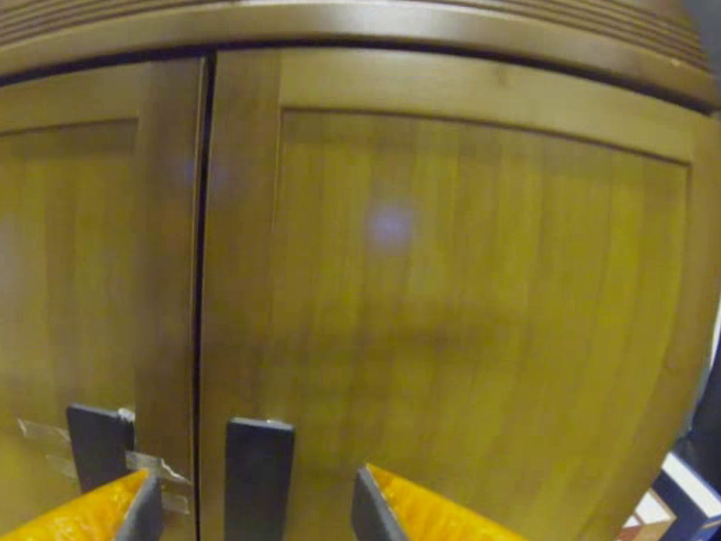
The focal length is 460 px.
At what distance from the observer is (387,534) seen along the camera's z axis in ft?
0.34

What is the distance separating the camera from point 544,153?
0.18 meters

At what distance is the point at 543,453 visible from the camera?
0.21 m

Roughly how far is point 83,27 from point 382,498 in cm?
30.7

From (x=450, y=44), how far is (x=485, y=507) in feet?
0.91

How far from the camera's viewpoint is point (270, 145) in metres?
0.19

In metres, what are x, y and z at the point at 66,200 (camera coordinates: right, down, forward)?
(-0.149, -0.045, 0.195)

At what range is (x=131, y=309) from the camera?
0.20 m

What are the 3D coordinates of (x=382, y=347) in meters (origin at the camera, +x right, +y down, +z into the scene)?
(0.011, 0.039, 0.201)

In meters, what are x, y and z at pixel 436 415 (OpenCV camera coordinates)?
(0.039, 0.077, 0.206)

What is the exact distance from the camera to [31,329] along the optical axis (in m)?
0.20

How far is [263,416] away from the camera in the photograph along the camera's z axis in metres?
0.21

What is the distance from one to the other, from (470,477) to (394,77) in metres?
0.22

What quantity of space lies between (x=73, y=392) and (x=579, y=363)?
274 millimetres

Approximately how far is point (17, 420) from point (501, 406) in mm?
293

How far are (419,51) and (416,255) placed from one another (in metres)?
0.12

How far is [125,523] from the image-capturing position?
9.6 centimetres

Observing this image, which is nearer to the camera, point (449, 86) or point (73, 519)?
point (73, 519)

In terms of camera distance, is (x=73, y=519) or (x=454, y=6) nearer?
(x=73, y=519)

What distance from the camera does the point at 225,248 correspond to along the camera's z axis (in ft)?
0.64
